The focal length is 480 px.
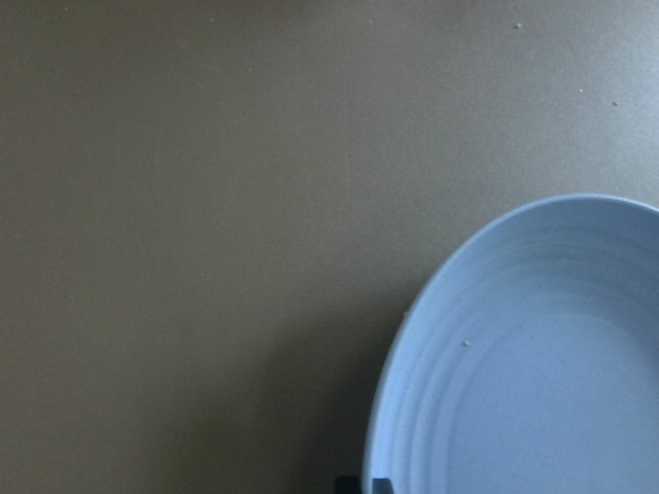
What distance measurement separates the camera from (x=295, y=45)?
218mm

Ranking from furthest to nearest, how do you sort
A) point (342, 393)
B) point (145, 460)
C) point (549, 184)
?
1. point (549, 184)
2. point (342, 393)
3. point (145, 460)

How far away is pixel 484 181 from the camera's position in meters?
0.23

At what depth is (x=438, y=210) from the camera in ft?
0.73

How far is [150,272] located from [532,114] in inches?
8.10

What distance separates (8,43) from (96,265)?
0.09 meters

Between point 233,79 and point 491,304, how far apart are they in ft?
0.47

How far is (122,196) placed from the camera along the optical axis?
0.18 m

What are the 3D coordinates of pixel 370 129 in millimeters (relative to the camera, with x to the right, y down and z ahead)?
(18, -56, 220)

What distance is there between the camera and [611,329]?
21.3 cm

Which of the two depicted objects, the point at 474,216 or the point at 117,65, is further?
the point at 474,216

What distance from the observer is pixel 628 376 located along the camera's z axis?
0.21 metres

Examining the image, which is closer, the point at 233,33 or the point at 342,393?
the point at 342,393

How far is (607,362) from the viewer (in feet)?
0.69

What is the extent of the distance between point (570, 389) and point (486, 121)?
132 millimetres

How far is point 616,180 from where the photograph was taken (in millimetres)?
262

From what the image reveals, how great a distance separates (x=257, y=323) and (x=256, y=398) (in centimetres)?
2.8

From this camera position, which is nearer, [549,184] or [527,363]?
[527,363]

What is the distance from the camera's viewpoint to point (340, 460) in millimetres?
183

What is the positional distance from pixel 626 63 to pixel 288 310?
257mm

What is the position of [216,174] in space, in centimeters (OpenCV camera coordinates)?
(-4.6, -3.0, 19.3)

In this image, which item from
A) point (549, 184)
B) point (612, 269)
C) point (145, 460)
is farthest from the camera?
point (549, 184)

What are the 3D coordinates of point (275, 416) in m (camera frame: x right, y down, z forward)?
(-0.020, 0.062, 0.179)
